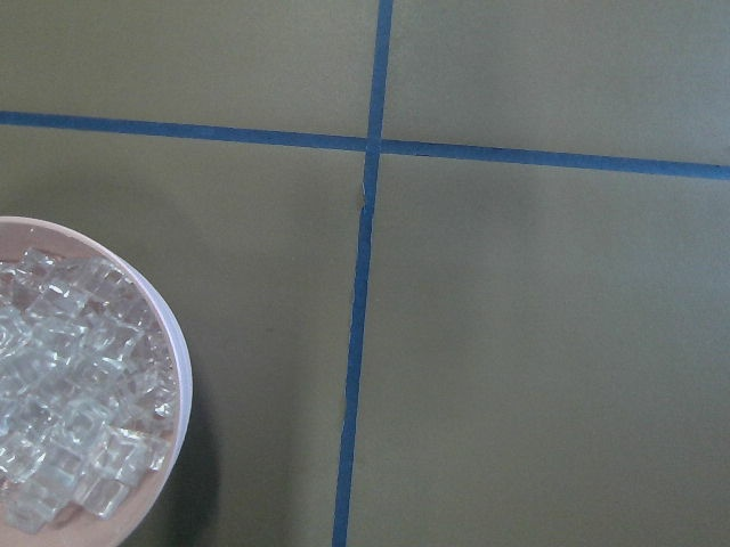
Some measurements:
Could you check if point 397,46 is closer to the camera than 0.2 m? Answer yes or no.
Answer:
no
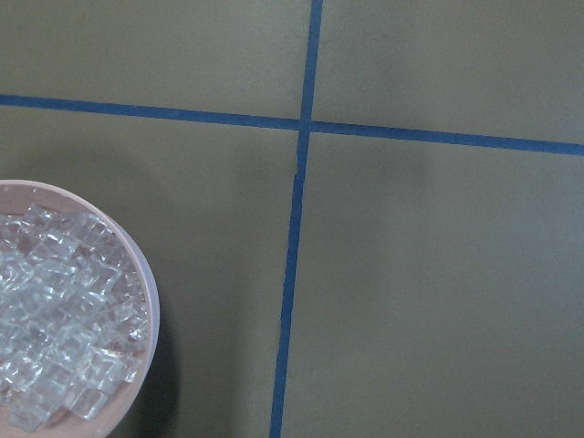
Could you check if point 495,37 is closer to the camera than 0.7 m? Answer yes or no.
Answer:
yes
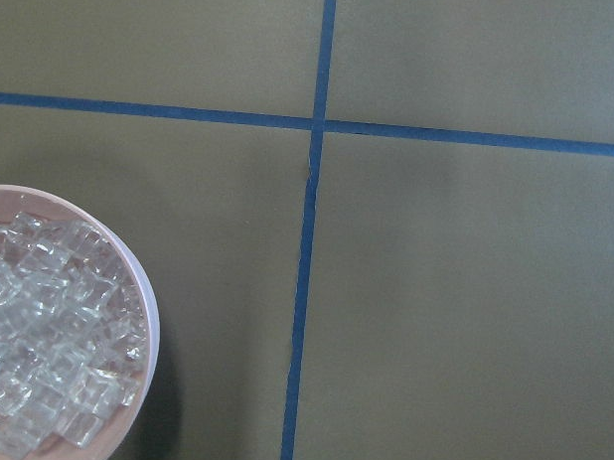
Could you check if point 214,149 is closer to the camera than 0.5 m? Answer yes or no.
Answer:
yes
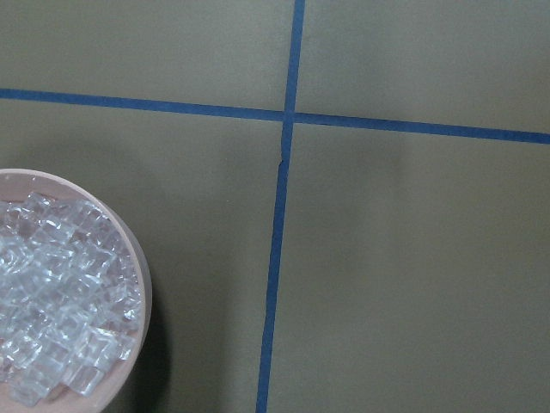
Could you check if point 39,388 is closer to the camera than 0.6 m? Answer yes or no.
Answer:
yes
